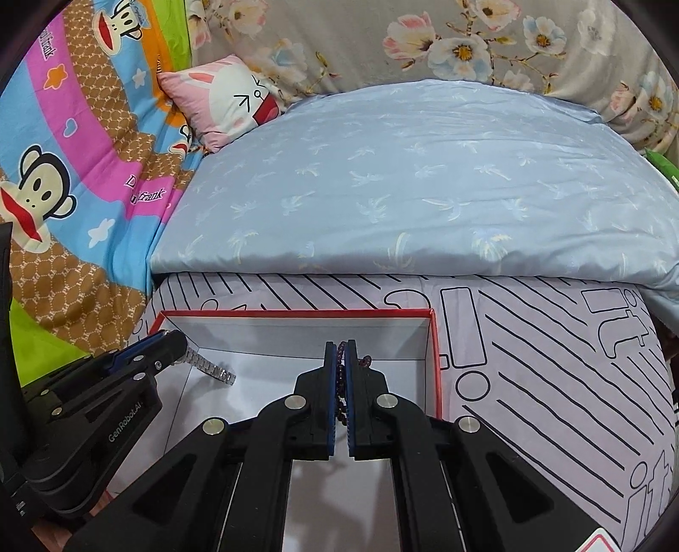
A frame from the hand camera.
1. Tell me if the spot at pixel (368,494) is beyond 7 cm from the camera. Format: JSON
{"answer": true}
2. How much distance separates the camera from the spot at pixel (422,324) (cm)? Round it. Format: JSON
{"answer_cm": 15}
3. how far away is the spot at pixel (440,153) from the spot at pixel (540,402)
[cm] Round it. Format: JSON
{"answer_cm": 35}
